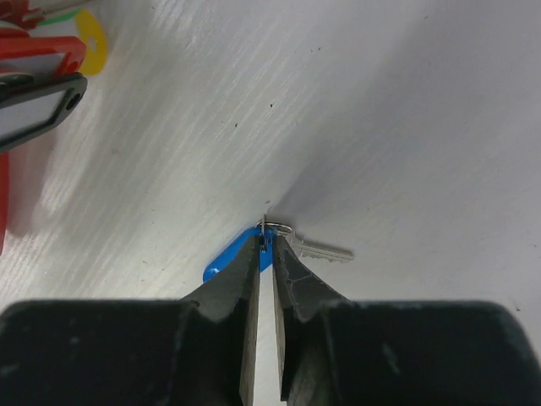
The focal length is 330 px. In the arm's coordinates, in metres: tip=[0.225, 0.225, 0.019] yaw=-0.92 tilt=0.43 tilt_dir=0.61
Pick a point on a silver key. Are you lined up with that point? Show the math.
Silver key: at (305, 249)
Spot straight below the gripper: (266, 229)
Error right in the image: about 0.020 m
Error up in the image: about -0.014 m
Image right, in the arm's axes = (cos(yaw), sin(yaw)) = (cos(-0.92), sin(-0.92)) = (0.606, -0.796)
Image up, in the arm's axes = (-sin(yaw), cos(yaw)) = (0.796, 0.606)
Move = error right * image right + error up * image up = 0.020 * (0.606, -0.796) + (-0.014) * (0.796, 0.606) = (0.001, -0.024) m
Goal = tip + move = (0.225, 0.225) + (0.001, -0.024) = (0.226, 0.201) m
Distance to move = sqrt(0.001^2 + (-0.024)^2) = 0.024 m
Lined up (within 0.02 m)? 0.024 >= 0.02, so no
